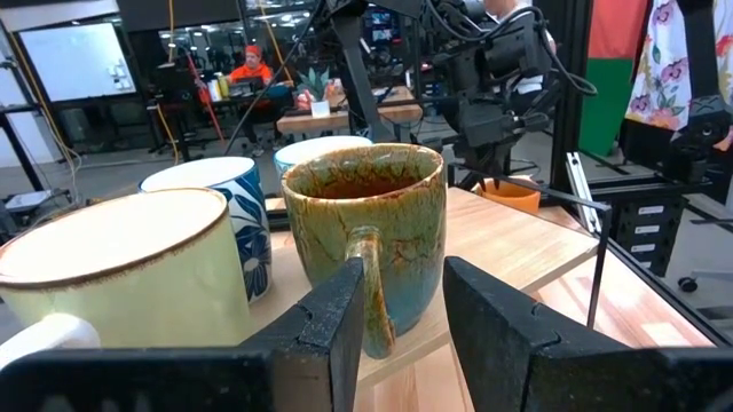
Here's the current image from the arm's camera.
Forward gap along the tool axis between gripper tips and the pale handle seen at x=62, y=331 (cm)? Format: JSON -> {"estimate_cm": 1.2}
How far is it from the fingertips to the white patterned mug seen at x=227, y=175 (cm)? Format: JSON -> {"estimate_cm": 19.4}
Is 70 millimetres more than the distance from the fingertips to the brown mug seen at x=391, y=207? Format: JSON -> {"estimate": false}
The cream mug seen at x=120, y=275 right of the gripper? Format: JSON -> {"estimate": false}
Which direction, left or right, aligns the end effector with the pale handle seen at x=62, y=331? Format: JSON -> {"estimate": "left"}
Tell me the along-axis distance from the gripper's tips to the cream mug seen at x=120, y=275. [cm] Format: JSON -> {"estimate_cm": 2.4}
